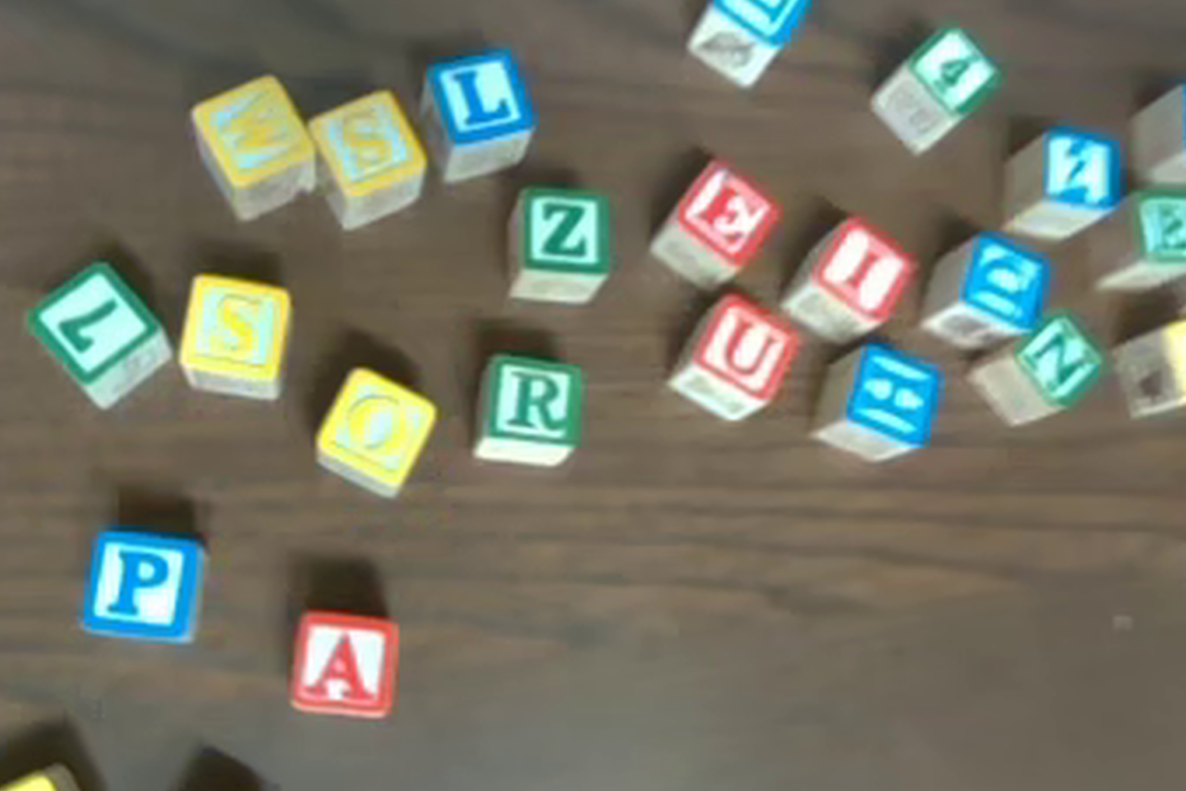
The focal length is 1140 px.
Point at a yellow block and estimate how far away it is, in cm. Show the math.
Position in the image: (243, 120)
Edges: (212, 152), (296, 110)
Span in the image = √((296 - 212)² + (152 - 110)²) = 94 px
Physical span ≈ 3.1 cm
Distance = focal length × physical span / span in the image = 1140 × 3.1 / 94 = 37.6 cm
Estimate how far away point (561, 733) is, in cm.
39.2
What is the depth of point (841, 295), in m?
0.406
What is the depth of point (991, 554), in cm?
43.8
